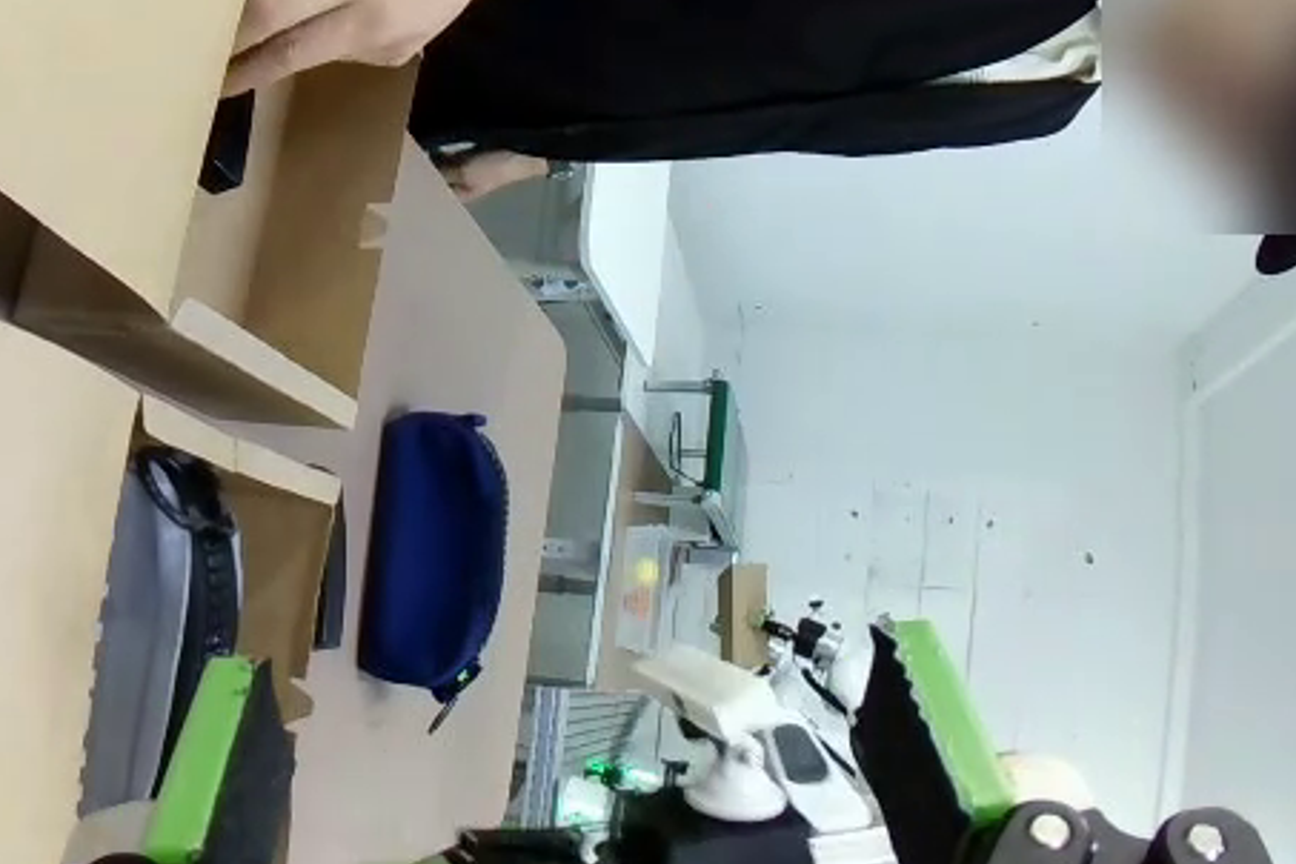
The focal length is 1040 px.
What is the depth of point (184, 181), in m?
0.394
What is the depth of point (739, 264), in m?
3.863
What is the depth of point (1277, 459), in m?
2.711
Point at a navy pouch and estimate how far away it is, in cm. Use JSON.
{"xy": [444, 493], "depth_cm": 82.8}
